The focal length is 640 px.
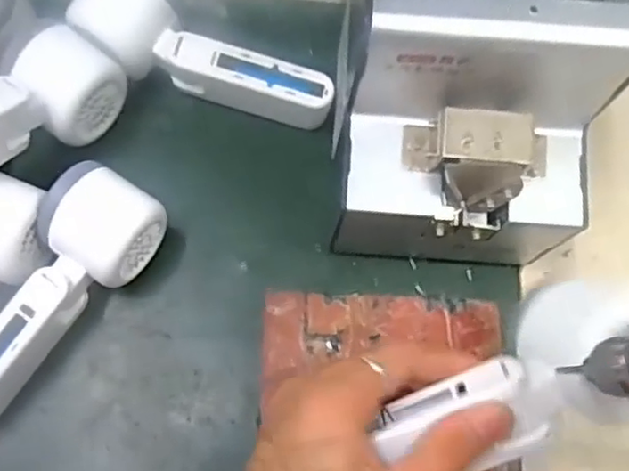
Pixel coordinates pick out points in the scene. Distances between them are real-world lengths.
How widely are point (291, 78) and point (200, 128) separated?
7.3 cm

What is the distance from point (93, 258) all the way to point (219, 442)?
0.423 feet

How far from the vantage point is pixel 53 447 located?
0.353 meters

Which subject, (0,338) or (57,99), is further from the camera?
(57,99)

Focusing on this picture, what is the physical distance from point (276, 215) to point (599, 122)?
0.221 m

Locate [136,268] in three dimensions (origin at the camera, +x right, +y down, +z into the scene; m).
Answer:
(-0.107, 0.021, 0.375)

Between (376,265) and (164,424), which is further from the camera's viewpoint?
(376,265)

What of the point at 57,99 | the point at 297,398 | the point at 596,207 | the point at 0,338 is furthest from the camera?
the point at 596,207

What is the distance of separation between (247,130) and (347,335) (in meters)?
0.156

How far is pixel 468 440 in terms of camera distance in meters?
0.258

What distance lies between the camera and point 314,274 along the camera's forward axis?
39.6cm

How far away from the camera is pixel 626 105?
44.5cm

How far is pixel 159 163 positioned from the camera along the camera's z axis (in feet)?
1.362

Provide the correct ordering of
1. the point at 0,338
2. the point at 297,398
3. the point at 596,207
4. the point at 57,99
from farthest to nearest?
the point at 596,207, the point at 57,99, the point at 0,338, the point at 297,398

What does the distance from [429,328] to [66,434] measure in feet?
0.720

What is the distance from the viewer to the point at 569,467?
368mm

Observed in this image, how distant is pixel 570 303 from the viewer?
11.45 inches

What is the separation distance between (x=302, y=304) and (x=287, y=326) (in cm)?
1.6

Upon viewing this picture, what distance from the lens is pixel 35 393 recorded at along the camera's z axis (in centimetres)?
36.0

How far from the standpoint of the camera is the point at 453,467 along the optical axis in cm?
25.3

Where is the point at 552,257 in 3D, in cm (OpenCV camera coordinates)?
(14.8, 1.6, 41.1)

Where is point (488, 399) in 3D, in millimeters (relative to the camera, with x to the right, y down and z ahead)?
(73, 71, 270)

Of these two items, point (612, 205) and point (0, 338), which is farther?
point (612, 205)
